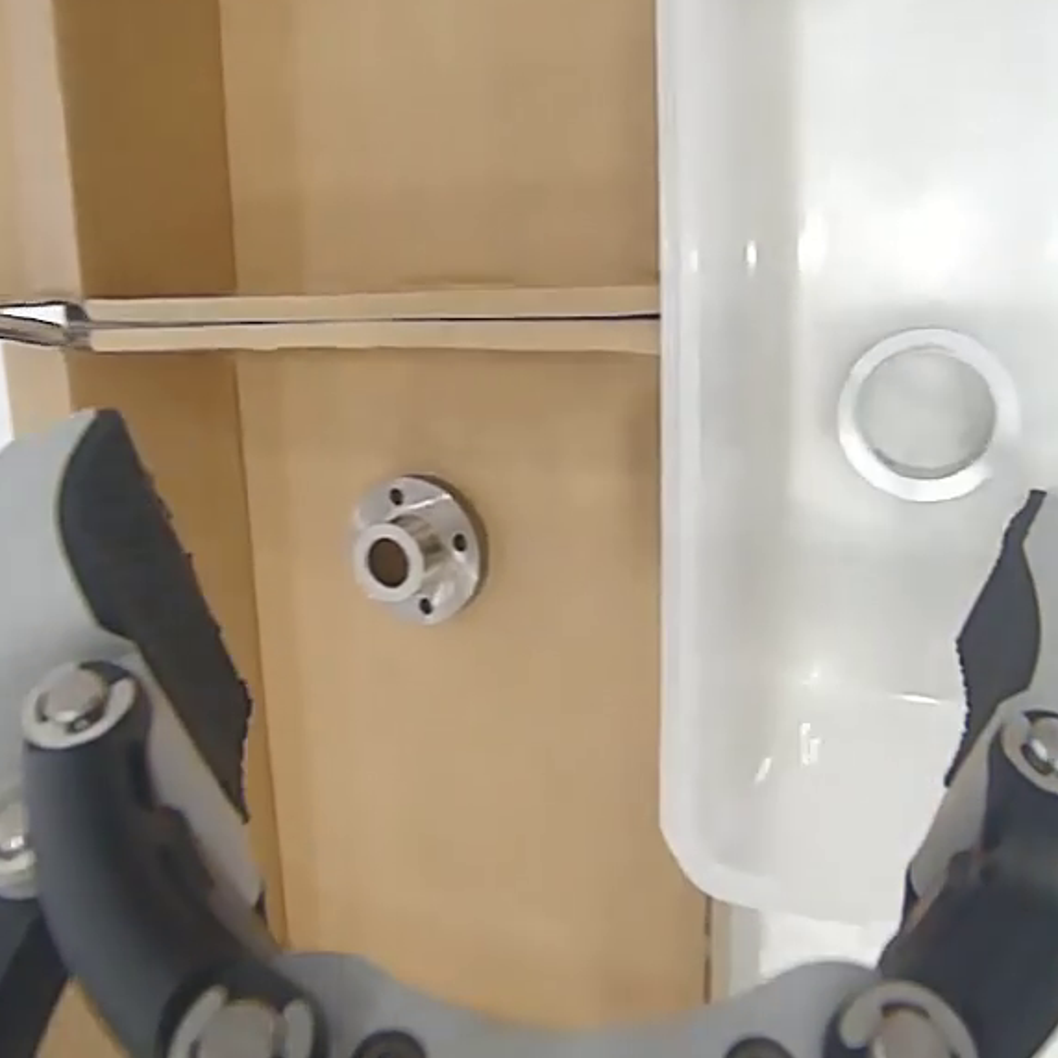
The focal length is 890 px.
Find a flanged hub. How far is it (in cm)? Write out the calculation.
Pixel: (411, 550)
Opposite edges: (419, 474), (419, 624)
Apparent size = 624 - 474 = 150 px
Real size ≈ 5.6 cm
Depth = focal length * real size / apparent size = 890 * 5.6 / 150 = 33.2 cm
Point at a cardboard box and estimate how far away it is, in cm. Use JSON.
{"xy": [422, 23], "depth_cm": 30.0}
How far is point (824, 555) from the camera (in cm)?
27.3
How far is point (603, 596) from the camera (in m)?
0.305
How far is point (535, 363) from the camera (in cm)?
30.0
